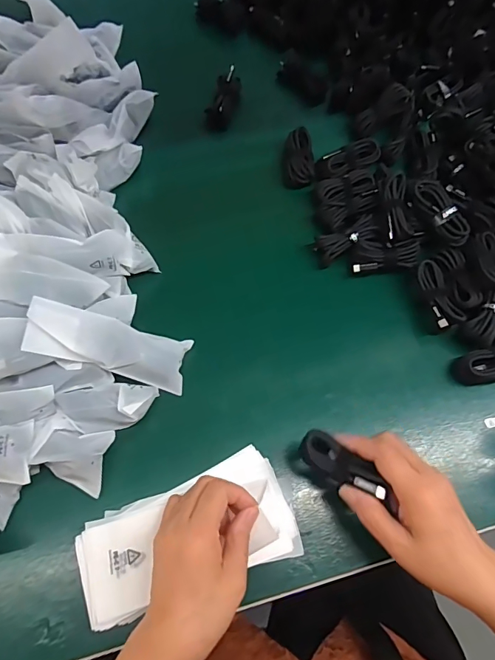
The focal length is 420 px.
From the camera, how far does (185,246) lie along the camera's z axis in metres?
0.495

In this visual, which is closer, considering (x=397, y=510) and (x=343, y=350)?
(x=397, y=510)

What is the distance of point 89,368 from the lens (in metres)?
0.400

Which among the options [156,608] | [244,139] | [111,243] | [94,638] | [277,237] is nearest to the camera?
[156,608]

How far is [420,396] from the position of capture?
0.422 metres

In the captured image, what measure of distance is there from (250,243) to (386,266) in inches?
6.16

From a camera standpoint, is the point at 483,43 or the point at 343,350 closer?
the point at 343,350

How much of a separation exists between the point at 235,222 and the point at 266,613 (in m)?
0.482

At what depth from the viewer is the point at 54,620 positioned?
343mm

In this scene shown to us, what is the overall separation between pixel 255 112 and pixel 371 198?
21.9 cm

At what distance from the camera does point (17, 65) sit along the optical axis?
475 millimetres

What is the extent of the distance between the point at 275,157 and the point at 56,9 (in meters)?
0.403

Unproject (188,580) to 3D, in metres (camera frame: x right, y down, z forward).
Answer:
(-0.041, 0.171, 0.283)

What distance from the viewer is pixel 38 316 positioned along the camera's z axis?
0.375 meters

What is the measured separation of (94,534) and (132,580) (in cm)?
4.9

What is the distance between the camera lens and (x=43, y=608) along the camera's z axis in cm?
34.7

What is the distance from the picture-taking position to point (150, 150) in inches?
21.53

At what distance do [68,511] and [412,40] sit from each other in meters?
0.734

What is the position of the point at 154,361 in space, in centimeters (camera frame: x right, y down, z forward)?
(-9.0, 3.0, 40.2)

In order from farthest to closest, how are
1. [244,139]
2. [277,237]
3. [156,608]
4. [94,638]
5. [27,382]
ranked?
[244,139], [277,237], [27,382], [94,638], [156,608]

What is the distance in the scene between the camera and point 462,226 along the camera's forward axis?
44.6cm

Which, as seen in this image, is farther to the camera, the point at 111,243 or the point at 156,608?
the point at 111,243

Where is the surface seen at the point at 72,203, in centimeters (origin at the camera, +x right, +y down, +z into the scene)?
(-19.2, -13.9, 45.6)
